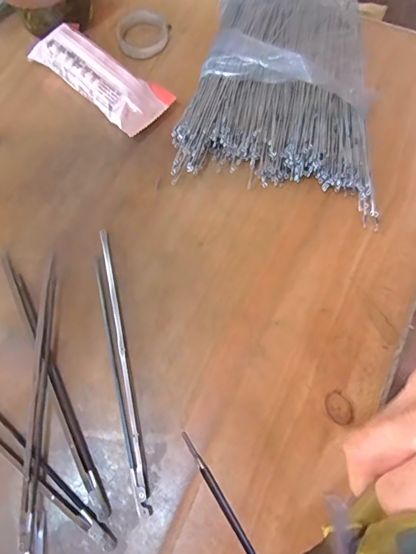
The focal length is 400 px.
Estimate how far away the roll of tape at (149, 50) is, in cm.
35.8
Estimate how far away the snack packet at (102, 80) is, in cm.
33.2
